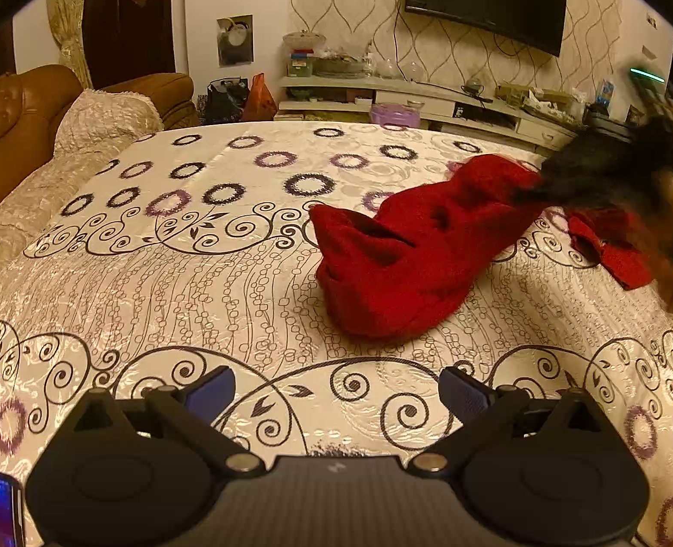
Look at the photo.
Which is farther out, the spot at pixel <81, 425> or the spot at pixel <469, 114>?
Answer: the spot at pixel <469, 114>
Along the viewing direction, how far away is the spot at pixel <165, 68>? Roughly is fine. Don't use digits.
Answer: one hundred sixty-six centimetres
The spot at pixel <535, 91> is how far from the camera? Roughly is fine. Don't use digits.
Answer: one hundred sixty-three centimetres
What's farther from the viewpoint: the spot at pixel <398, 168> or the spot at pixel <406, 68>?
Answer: the spot at pixel <406, 68>
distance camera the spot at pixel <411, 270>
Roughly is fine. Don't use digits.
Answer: twenty-three centimetres
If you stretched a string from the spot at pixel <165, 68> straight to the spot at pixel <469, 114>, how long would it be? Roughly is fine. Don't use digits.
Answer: two hundred six centimetres
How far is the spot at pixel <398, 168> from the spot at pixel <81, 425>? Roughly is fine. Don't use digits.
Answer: forty-nine centimetres
